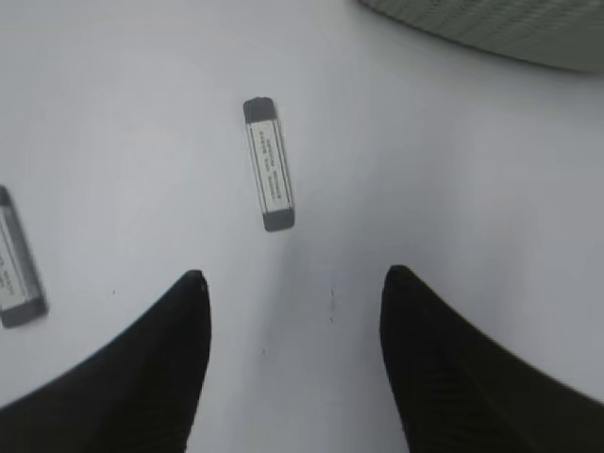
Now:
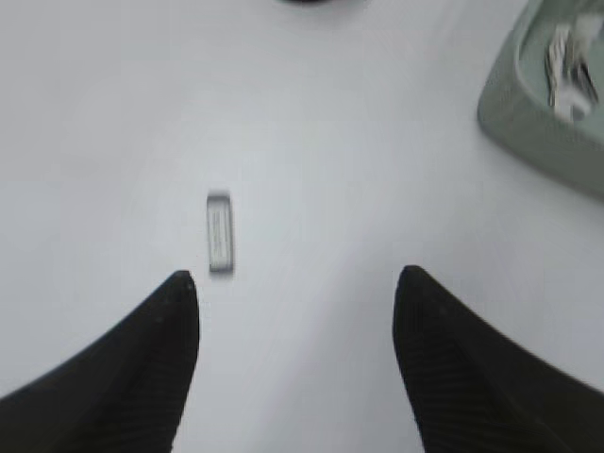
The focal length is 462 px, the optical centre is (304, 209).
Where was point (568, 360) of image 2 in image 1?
[531, 309]
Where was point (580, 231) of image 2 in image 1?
[517, 133]
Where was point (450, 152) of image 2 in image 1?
[314, 62]
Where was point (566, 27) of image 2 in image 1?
out of view
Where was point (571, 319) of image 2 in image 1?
[525, 255]
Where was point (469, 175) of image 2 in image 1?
[349, 90]
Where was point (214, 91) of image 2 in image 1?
out of view
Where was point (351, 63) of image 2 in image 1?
out of view
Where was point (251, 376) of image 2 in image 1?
out of view
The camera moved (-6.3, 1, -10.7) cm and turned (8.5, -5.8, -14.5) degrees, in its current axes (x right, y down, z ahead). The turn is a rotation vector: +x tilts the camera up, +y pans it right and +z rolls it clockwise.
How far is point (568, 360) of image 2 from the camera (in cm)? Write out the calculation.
Same point in image 1: (531, 309)
Lens distortion: small
Corrected for the turn = (531, 309) rotated by (-8.5, 5.8, 14.5) degrees = (561, 459)
Parallax in y = 459 − 360 = 99 px
Pixels from centre = 459 − 209 = 250 px
Depth = (focal length × move down − pixels from centre × move ahead) / parallax = (462 × 1 − 250 × (-10.7)) / 99 = (462 − (-2675)) / 99 = 3137 / 99 = 31.7 cm
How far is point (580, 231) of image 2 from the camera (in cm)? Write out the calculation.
Same point in image 1: (517, 133)
Lens distortion: small
Corrected for the turn = (517, 133) rotated by (-8.5, 5.8, 14.5) degrees = (579, 264)
Parallax in y = 264 − 231 = 33 px
Pixels from centre = 264 − 209 = 55 px
Depth = (focal length × move down − pixels from centre × move ahead) / parallax = (462 × 1 − 55 × (-10.7)) / 33 = (462 − (-588.5)) / 33 = 1050.5 / 33 = 31.8 cm
